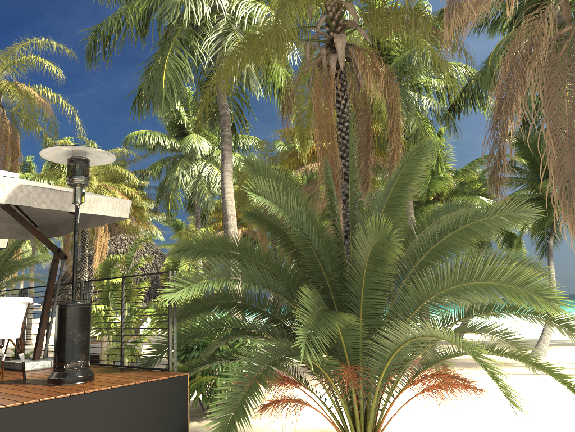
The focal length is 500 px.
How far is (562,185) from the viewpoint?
219 inches

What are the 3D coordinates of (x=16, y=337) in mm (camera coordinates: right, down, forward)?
(-2594, 1253, 4758)

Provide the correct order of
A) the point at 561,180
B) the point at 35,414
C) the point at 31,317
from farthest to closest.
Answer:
1. the point at 31,317
2. the point at 561,180
3. the point at 35,414

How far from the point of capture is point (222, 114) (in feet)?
46.9

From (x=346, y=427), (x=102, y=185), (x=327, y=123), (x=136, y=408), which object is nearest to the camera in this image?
(x=136, y=408)

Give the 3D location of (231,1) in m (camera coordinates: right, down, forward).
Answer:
(-1.70, -6.23, 15.15)

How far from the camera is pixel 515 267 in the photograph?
646 cm

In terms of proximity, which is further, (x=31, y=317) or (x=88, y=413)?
(x=31, y=317)

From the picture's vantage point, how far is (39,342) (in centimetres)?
592

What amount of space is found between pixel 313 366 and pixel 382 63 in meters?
5.43

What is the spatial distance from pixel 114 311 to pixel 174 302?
987 centimetres

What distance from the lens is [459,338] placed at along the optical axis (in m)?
4.30

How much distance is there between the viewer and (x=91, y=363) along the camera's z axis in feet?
19.1

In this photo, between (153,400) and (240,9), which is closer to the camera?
(153,400)

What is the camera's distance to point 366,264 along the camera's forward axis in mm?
5336

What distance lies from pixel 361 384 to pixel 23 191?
4.33 metres

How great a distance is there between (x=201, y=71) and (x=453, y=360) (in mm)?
15252

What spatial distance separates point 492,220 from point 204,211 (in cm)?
2835

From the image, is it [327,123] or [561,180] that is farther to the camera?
[327,123]

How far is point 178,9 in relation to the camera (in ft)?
38.8

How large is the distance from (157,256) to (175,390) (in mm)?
21413

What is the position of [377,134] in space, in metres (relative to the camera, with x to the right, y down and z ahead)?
(3.74, -3.00, 20.68)

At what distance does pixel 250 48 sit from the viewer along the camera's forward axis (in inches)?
367
